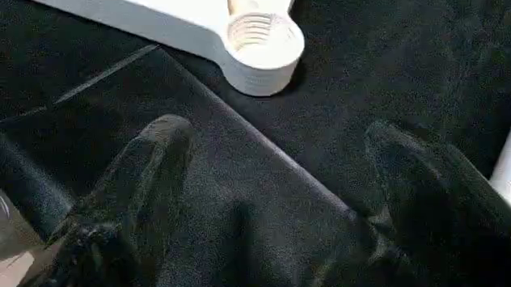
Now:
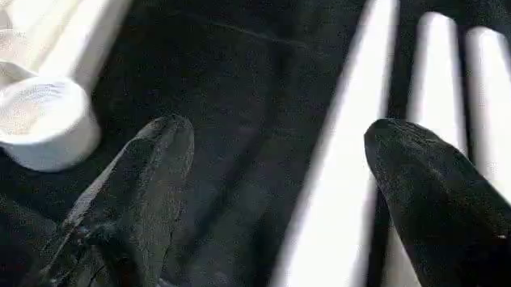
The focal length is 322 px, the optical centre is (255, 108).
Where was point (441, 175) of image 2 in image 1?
on the gripper
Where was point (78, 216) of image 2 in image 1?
on the gripper
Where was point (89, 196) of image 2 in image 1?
on the gripper
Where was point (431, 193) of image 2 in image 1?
on the gripper
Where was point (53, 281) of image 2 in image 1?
on the gripper
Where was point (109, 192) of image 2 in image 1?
on the gripper
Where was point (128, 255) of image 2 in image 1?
on the gripper
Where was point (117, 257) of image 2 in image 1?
on the gripper
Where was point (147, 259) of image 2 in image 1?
on the gripper
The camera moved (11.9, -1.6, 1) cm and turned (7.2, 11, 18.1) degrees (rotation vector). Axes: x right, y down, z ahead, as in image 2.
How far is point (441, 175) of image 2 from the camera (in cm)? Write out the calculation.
In image 1: it moves with the camera, so can't triangulate
Depth ≈ 7.0 cm
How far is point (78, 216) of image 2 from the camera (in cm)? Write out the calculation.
In image 1: it moves with the camera, so can't triangulate
Depth ≈ 6.0 cm
